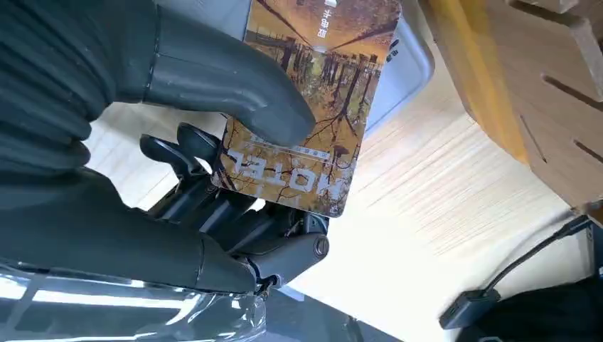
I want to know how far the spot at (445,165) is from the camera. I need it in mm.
Estimated at 249 millimetres.
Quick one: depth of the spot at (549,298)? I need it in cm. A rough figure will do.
Approximately 40 centimetres.
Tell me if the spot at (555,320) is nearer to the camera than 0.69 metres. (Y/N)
Y
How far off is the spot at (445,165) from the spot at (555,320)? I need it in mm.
I'd say 313 millimetres.
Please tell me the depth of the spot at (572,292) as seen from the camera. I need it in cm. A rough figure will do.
Maybe 41 centimetres.
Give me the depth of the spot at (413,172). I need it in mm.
Around 248 millimetres.
